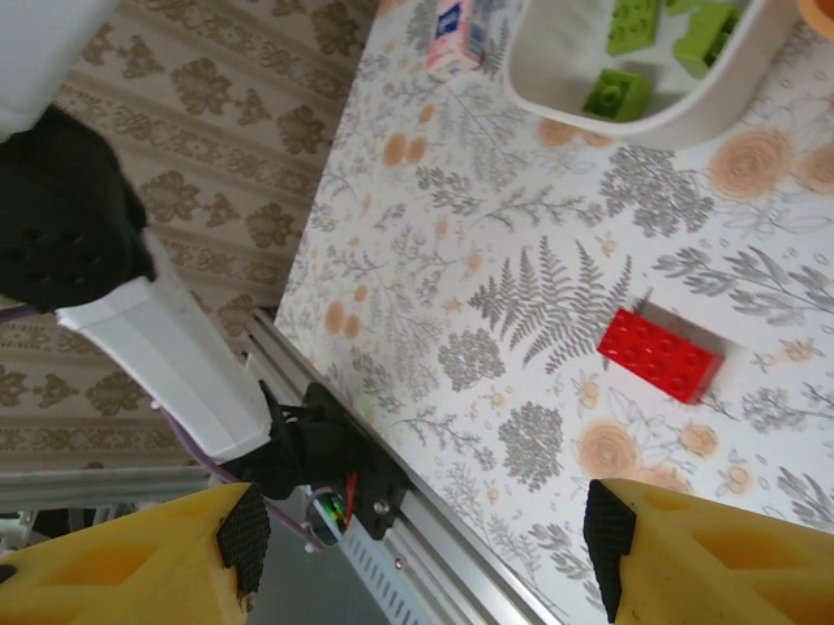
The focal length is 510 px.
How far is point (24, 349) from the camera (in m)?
0.602
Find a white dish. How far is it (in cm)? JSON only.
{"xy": [557, 57], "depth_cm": 38.3}
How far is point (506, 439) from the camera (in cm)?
38.8
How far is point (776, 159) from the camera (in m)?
0.281
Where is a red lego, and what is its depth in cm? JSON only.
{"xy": [667, 361], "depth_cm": 28.9}
